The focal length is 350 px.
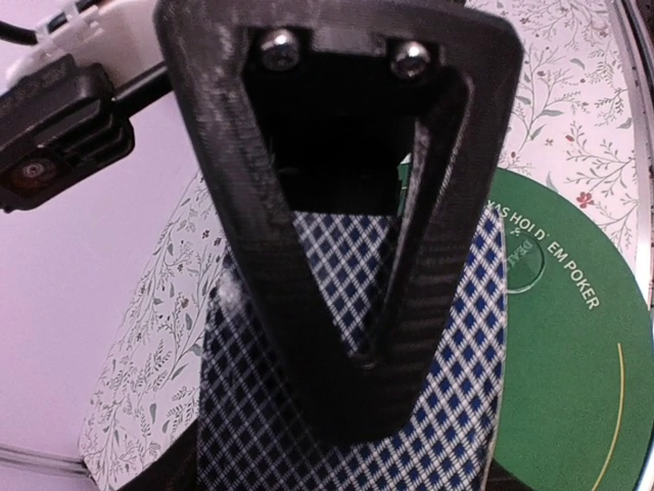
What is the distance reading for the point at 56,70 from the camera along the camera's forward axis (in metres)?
0.067

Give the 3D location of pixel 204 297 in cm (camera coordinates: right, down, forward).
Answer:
(-17.0, 8.0, 47.5)

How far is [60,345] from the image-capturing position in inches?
18.69

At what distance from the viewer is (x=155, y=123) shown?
0.567 metres

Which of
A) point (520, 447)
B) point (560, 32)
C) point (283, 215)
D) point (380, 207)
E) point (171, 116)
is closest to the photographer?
point (283, 215)

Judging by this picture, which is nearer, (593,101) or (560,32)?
(593,101)

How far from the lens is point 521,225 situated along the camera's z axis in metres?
0.292

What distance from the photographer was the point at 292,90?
51mm

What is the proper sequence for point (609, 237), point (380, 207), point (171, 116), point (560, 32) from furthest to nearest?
1. point (171, 116)
2. point (560, 32)
3. point (609, 237)
4. point (380, 207)

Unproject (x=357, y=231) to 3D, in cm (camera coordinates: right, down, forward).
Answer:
(0.6, -0.2, 6.6)

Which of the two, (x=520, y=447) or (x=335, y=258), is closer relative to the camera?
(x=335, y=258)

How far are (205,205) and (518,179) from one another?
48.3 cm

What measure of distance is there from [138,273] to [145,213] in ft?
0.375

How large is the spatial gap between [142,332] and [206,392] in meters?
0.547

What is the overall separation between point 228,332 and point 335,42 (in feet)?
0.183

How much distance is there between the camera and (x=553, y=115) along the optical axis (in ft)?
1.055

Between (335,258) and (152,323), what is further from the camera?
(152,323)

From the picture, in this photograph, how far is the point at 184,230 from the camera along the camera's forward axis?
58.2 cm

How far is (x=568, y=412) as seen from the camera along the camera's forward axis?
0.661ft

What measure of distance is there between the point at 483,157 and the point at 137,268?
0.658 meters

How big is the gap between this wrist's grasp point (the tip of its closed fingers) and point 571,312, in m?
0.249

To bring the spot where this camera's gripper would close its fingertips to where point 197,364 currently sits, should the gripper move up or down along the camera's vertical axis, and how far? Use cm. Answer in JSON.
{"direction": "down", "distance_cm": 11.2}

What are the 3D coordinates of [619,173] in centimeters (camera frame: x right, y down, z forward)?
(29.3, -6.7, 25.5)

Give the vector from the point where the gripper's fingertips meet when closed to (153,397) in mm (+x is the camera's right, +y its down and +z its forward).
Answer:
(-251, 179, 343)

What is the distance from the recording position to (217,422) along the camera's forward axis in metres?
0.061

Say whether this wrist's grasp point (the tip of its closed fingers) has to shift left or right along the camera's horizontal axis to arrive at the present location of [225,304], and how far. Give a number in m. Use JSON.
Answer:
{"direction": "left", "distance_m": 0.020}

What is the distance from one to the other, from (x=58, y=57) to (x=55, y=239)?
0.538m
